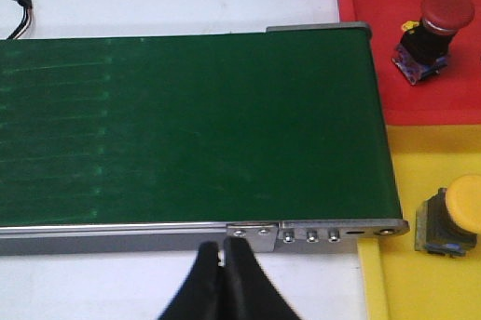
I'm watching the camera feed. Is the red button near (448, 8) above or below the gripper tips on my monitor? Above
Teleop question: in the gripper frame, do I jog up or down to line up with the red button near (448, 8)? Up
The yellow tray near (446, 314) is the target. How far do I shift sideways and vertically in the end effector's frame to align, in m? 0.152 meters to the right / 0.149 meters down
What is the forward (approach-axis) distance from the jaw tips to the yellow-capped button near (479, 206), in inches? About 5.9 inches
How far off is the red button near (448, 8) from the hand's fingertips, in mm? About 311 millimeters
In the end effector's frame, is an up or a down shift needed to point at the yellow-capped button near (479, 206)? Down
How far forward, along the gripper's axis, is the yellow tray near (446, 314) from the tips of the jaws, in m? About 0.165 meters
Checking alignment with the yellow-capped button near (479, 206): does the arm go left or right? Right
